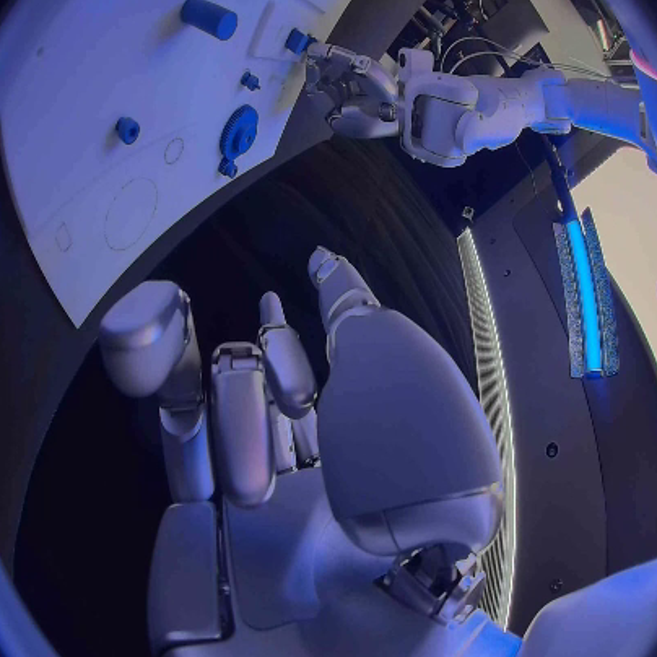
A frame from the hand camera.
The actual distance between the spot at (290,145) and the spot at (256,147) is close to 0.19m.
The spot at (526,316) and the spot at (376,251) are 1.56m apart.
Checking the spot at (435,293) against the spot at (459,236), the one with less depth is the spot at (435,293).
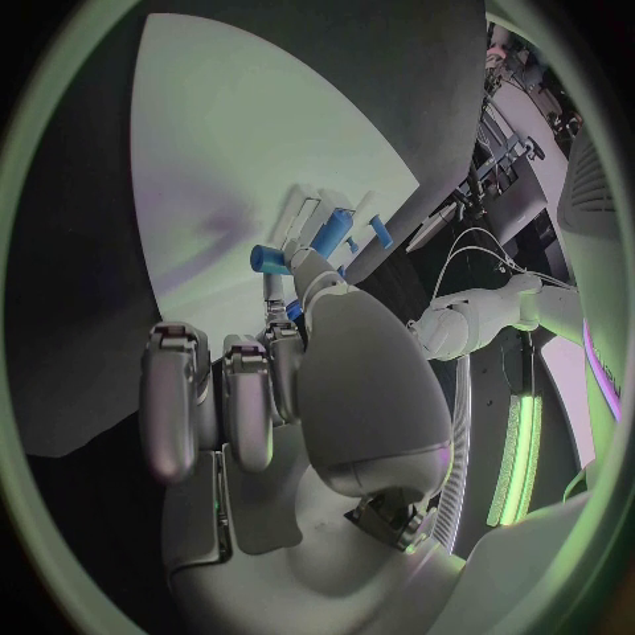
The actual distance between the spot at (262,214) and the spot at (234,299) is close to 0.11m.
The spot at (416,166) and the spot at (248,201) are 0.25m apart.
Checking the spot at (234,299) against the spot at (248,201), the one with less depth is the spot at (248,201).
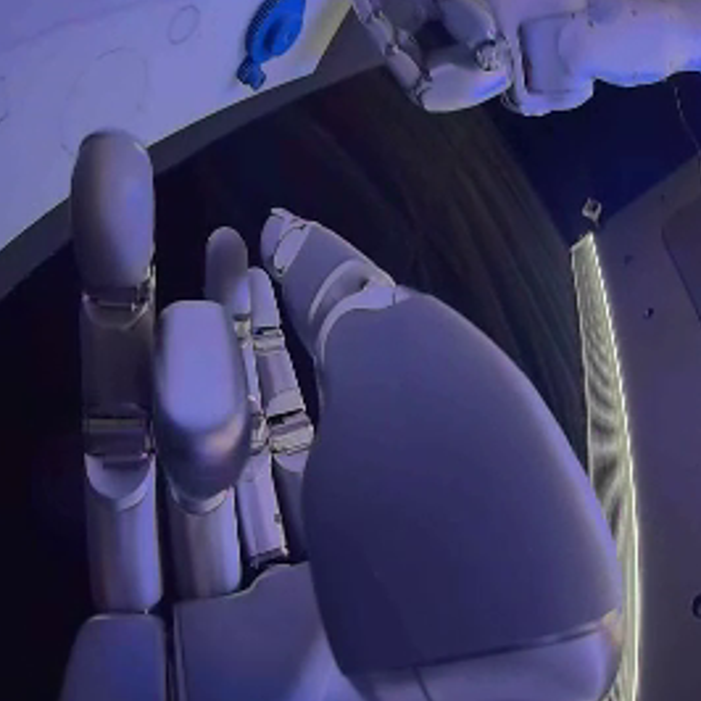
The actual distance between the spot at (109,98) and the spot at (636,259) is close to 3.01m.
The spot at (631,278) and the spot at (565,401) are 1.20m apart.
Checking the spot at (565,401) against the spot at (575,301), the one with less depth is the spot at (565,401).
